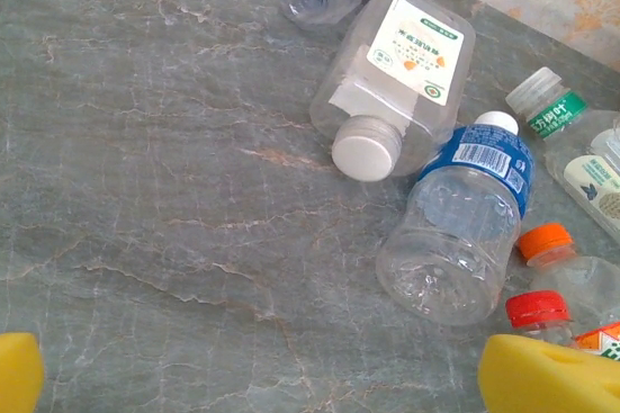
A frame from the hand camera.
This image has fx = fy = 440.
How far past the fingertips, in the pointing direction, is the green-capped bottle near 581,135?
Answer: Around 0.261 m forward.
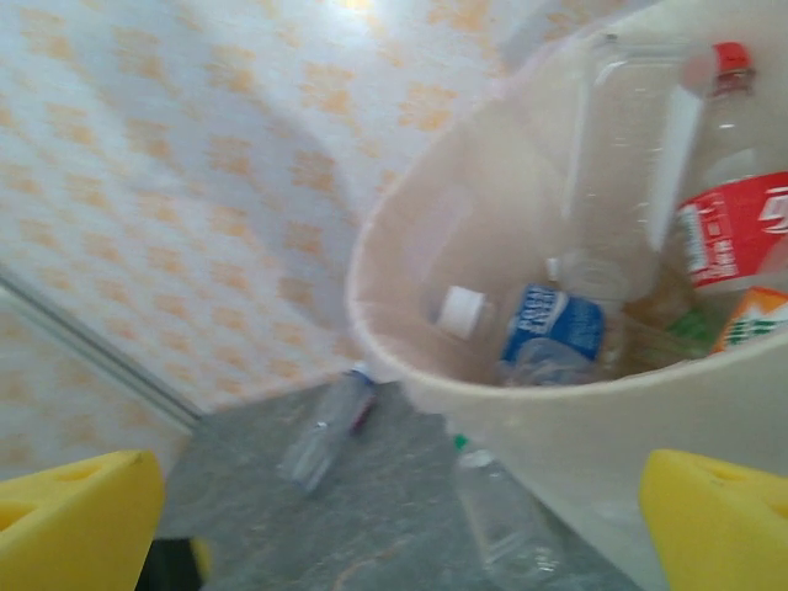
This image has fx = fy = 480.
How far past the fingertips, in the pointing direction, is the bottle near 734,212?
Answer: Around 0.151 m forward.
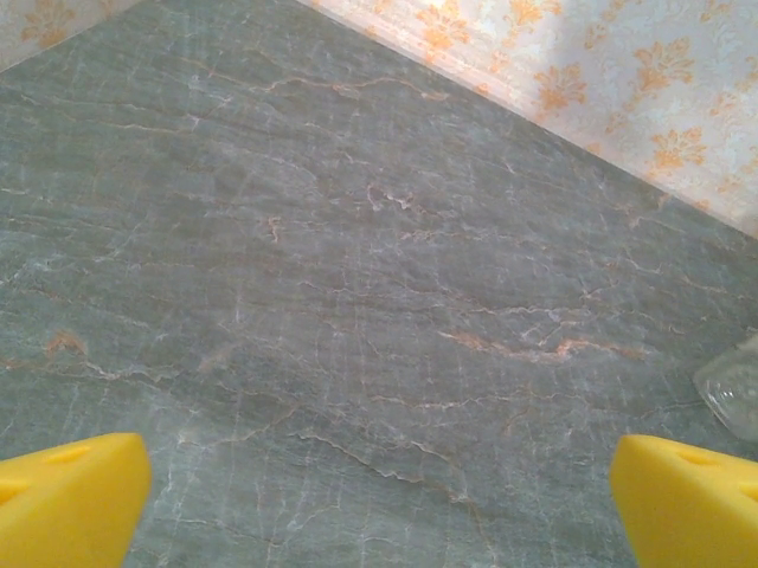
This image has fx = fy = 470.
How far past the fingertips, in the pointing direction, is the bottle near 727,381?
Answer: Around 0.231 m forward.
